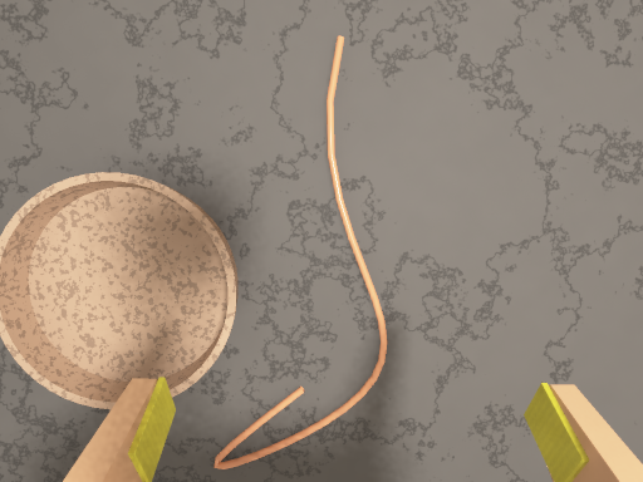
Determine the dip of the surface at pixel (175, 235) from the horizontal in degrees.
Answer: 0°
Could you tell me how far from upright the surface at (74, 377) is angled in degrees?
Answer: 8°
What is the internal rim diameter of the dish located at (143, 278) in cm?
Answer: 11.8cm
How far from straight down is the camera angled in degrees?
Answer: 6°
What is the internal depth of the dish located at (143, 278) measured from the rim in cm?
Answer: 1.9cm
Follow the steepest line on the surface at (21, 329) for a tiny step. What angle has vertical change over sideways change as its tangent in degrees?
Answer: 83°
